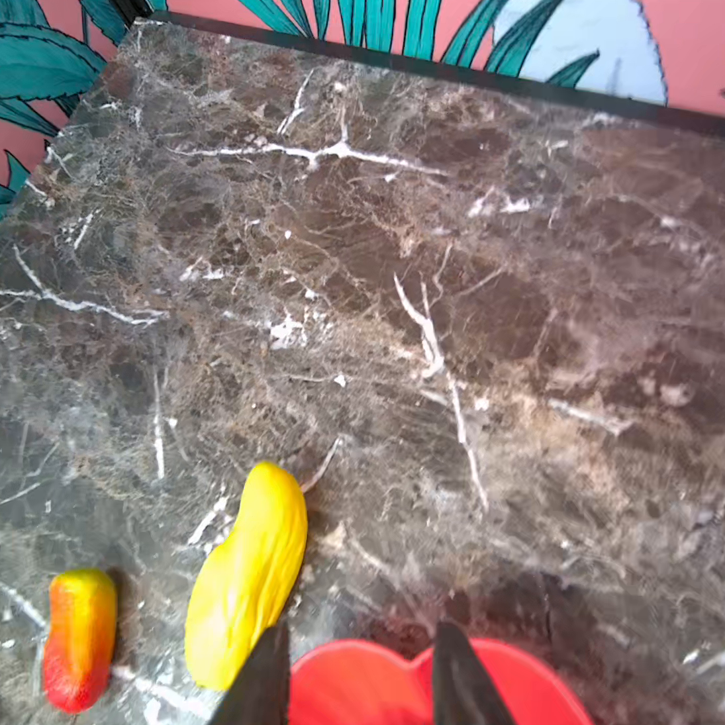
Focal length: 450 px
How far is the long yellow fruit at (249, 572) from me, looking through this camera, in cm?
It's roughly 26.7cm from the lens.
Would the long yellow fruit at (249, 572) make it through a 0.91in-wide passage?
no
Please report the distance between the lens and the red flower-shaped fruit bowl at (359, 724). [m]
That's 0.248m.
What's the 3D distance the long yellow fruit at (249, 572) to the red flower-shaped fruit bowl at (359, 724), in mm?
About 99mm.
